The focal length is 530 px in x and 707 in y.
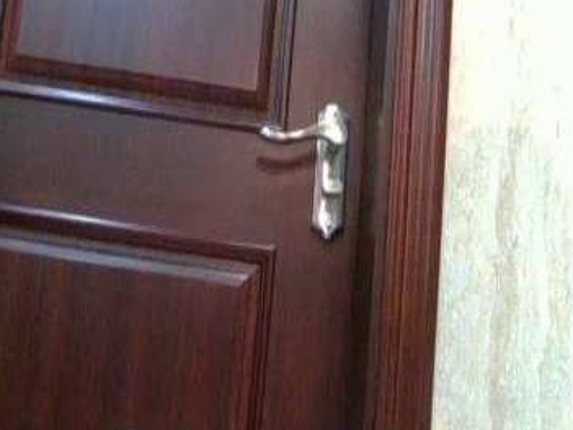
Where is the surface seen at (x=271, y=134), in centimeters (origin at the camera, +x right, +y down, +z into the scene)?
(-2.2, -8.3, 76.0)

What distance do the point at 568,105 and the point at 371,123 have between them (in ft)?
0.789

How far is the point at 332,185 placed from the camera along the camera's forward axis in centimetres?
74.6

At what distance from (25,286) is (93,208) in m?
0.121

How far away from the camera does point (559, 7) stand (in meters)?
0.730

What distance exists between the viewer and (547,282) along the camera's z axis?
67.1 centimetres

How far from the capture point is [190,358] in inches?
27.61

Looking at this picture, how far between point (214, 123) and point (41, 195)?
25.1cm

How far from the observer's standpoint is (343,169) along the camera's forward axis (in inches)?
29.79

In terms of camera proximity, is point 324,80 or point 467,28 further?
point 324,80

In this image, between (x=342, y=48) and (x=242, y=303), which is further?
(x=342, y=48)

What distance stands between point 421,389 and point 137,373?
361mm

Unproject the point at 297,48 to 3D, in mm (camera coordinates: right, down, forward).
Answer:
(14, -177, 787)

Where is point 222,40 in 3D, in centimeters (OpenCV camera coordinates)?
(-9.3, -18.6, 77.6)

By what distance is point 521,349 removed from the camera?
2.144 ft

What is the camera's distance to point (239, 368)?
707mm

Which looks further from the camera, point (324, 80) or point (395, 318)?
point (324, 80)

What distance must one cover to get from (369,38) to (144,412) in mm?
504

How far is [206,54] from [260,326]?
299 mm

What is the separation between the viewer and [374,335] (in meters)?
0.642

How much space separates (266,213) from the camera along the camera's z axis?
2.437ft

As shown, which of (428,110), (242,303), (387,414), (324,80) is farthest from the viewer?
(324,80)

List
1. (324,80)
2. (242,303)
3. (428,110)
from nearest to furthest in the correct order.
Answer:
(428,110), (242,303), (324,80)
